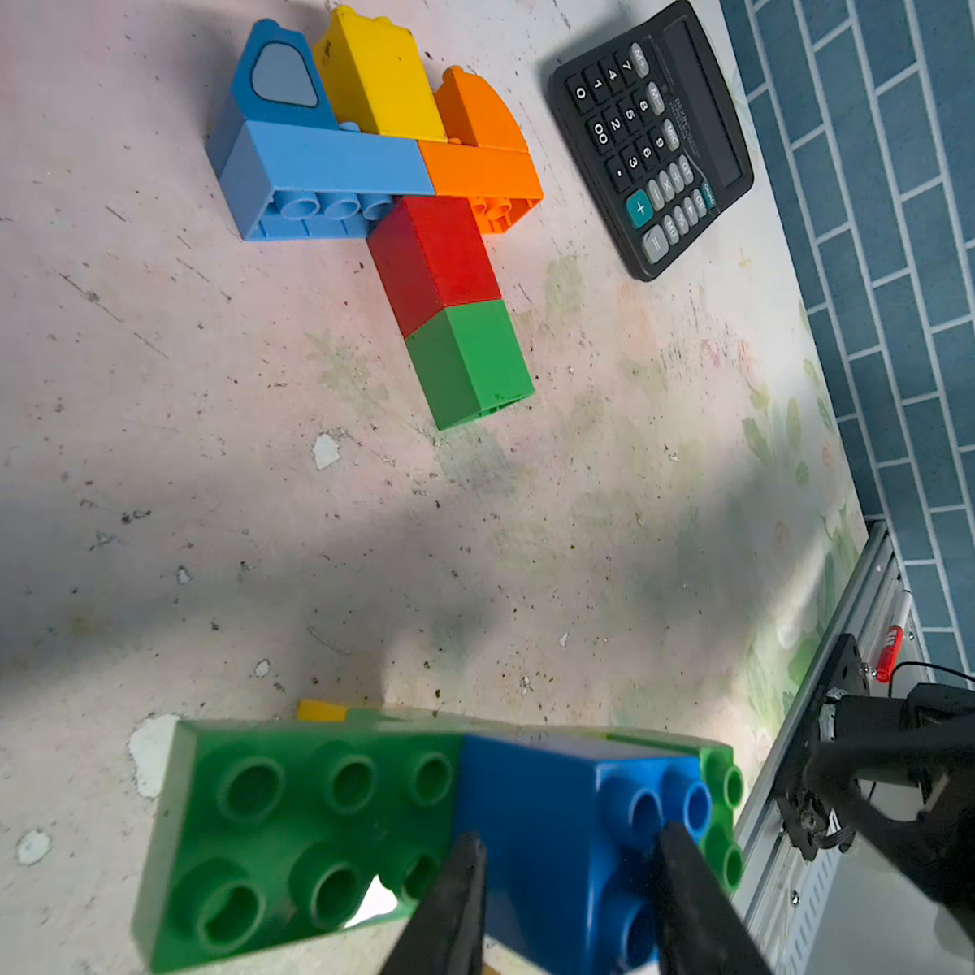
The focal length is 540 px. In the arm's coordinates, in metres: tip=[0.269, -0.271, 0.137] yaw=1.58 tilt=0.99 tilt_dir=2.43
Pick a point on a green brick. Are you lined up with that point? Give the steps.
Green brick: pixel (465, 350)
Going straight down, the gripper lands at: (569, 832)
Offset right in the image ≈ 0.034 m, ignoring height (the point only appears left of the landing spot because of the viewpoint)
Offset up in the image ≈ 0.135 m
Image right, in the arm's axes = (cos(yaw), sin(yaw)) = (cos(1.58), sin(1.58)) = (-0.009, 1.000)
Image up, in the arm's axes = (-sin(yaw), cos(yaw)) = (-1.000, -0.009)
Move = offset right · image right + offset up · image up = 0.034 · (-0.009, 1.000) + 0.135 · (-1.000, -0.009) = (-0.135, 0.033) m
Target = tip + move = (0.269, -0.271) + (-0.135, 0.033) = (0.134, -0.238) m
Distance to move = √((-0.135)² + 0.033²) = 0.139 m
Lined up (within 0.02 m)? 0.139 ≥ 0.02, so no
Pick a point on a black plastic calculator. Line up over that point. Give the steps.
Black plastic calculator: pixel (639, 99)
Going straight down, the gripper lands at: (569, 832)
Offset right in the image ≈ 0.155 m
Offset up in the image ≈ 0.342 m
Image right, in the arm's axes = (cos(yaw), sin(yaw)) = (cos(1.58), sin(1.58)) = (-0.009, 1.000)
Image up, in the arm's axes = (-sin(yaw), cos(yaw)) = (-1.000, -0.009)
Move = offset right · image right + offset up · image up = 0.155 · (-0.009, 1.000) + 0.342 · (-1.000, -0.009) = (-0.343, 0.152) m
Target = tip + move = (0.269, -0.271) + (-0.343, 0.152) = (-0.074, -0.119) m
Distance to move = √((-0.343)² + 0.152²) = 0.375 m
Lined up before moving (within 0.02 m)? 0.375 ≥ 0.02, so no
